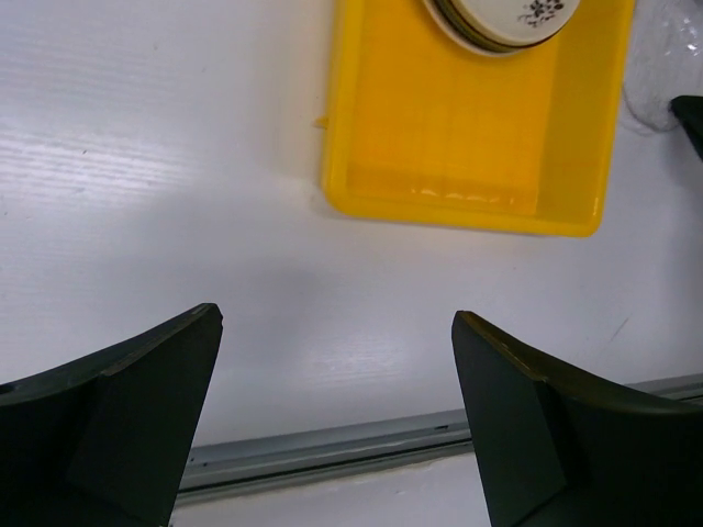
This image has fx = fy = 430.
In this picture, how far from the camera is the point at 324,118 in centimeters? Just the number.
30.9
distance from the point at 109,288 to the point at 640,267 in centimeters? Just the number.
52.9
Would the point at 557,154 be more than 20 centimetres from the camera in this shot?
yes
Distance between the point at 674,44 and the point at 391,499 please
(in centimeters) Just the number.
54.6
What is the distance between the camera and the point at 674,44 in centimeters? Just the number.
45.6
